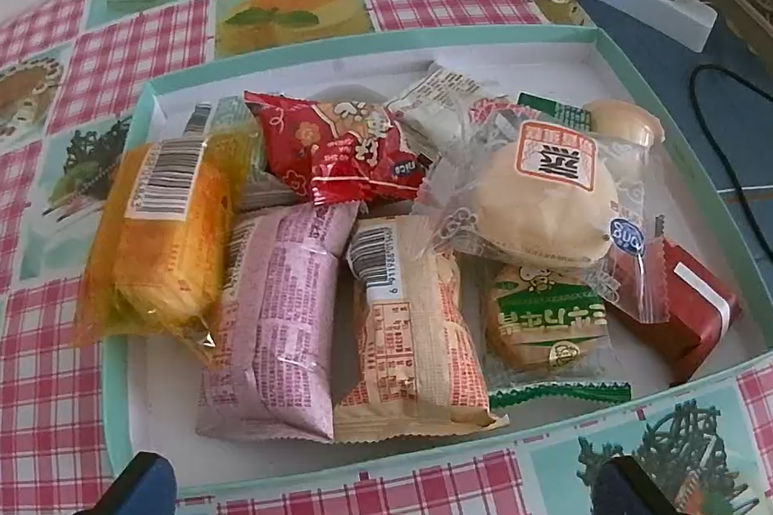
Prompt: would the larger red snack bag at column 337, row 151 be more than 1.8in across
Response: Yes

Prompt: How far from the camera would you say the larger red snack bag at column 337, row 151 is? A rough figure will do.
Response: I'd estimate 7in.

